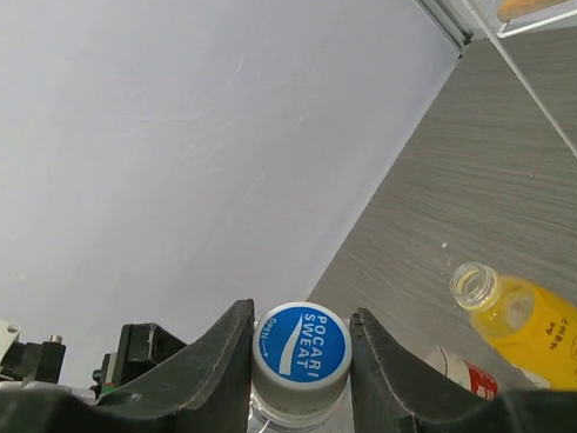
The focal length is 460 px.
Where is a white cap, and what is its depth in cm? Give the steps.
Position in the image: (302, 341)
Opposite edges: (302, 302), (302, 415)
Size in the image = 415 − 302 = 113 px
Actual size ≈ 3.2 cm
Depth = focal length × actual size / size in the image = 460 × 3.2 / 113 = 13.0 cm
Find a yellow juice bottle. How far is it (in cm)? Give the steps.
Position in the image: (563, 351)
Opposite edges: (521, 371), (570, 303)
Size in the image = √((570 − 521)² + (371 − 303)²) = 84 px
Actual size ≈ 5.8 cm
Depth = focal length × actual size / size in the image = 460 × 5.8 / 84 = 31.8 cm
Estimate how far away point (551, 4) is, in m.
0.309
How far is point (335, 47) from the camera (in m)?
0.767
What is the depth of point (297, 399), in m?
0.123
